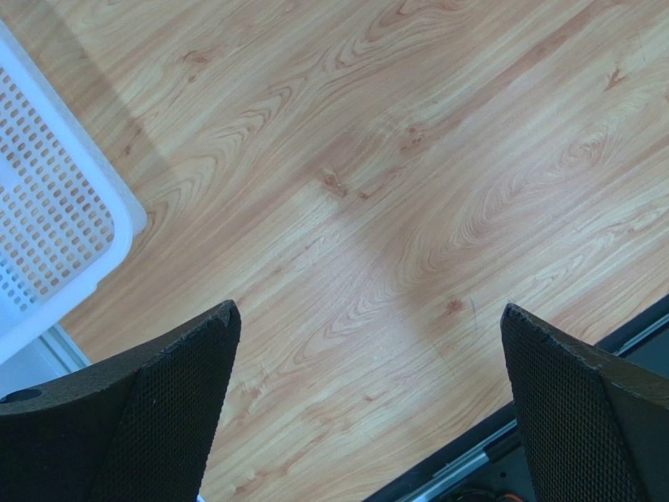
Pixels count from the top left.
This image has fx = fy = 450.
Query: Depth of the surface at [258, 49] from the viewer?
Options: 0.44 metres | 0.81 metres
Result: 0.44 metres
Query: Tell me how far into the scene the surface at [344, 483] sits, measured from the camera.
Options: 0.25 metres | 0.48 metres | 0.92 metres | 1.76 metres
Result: 0.48 metres
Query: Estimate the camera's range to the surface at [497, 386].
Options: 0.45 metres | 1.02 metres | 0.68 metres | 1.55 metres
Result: 0.45 metres
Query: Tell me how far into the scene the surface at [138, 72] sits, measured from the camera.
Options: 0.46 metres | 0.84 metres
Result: 0.46 metres
